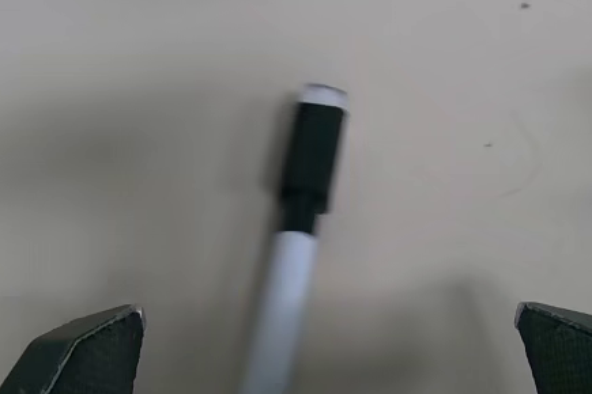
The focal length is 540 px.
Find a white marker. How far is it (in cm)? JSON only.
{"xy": [279, 305], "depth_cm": 11.4}
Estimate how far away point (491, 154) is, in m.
0.131
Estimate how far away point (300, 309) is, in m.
0.115
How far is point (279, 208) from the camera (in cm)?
12.5
